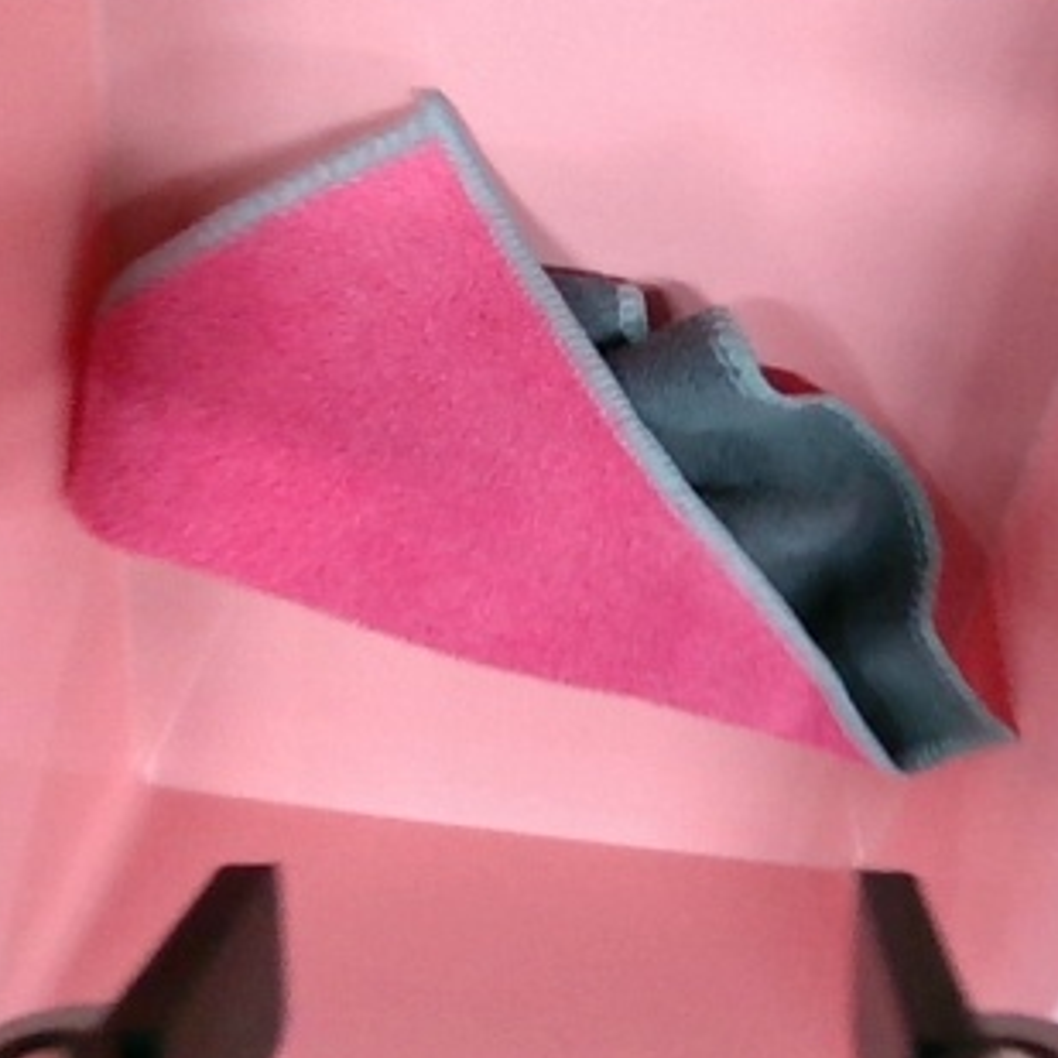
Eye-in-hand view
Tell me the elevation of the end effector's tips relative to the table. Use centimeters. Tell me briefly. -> The drop is 16.6 centimetres.
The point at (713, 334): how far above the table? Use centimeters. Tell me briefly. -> Its height is 2.1 centimetres.
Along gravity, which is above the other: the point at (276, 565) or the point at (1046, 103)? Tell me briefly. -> It's the point at (276, 565).
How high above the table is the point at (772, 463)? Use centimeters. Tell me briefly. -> It's 1.7 centimetres up.
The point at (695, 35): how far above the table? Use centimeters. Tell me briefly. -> Its height is 0.0 centimetres.
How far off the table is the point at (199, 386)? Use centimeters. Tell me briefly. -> Its height is 2.4 centimetres.
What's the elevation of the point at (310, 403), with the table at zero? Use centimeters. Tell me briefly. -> Its height is 2.6 centimetres.
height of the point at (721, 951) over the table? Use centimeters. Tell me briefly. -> Its height is 3.2 centimetres.
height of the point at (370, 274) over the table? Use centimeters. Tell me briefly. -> Its height is 2.1 centimetres.
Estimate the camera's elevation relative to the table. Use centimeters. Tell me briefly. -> It's 27.3 centimetres up.
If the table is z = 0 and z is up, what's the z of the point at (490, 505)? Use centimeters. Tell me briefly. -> It's 3.1 centimetres up.
